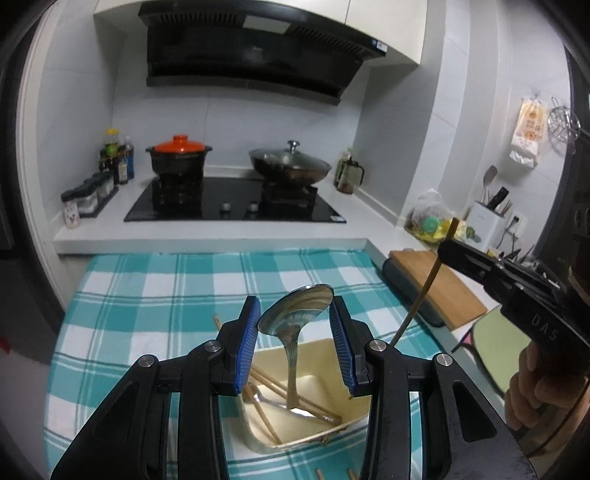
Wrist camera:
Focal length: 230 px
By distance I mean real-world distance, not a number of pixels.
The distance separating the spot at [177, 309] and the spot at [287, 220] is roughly 44 centimetres.
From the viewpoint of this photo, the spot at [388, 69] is 79 centimetres away.
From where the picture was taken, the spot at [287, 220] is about 74 centimetres away.
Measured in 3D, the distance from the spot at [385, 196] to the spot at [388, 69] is 65 centimetres.
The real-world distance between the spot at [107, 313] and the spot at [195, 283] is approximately 23 centimetres.
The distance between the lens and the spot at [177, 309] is 42 centimetres.
